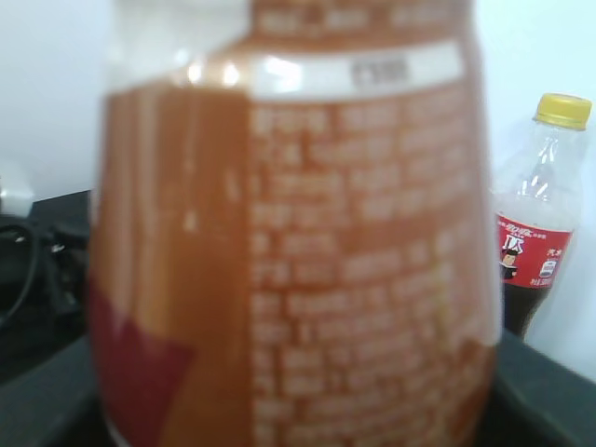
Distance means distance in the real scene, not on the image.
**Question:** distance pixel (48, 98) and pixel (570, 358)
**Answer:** Roughly 56.3 centimetres in a straight line.

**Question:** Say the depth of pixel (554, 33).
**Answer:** Roughly 32.8 centimetres from the viewpoint.

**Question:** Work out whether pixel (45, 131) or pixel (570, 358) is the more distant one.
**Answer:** The more distant is pixel (45, 131).

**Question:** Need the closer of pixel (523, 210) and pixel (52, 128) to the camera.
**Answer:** Pixel (523, 210).

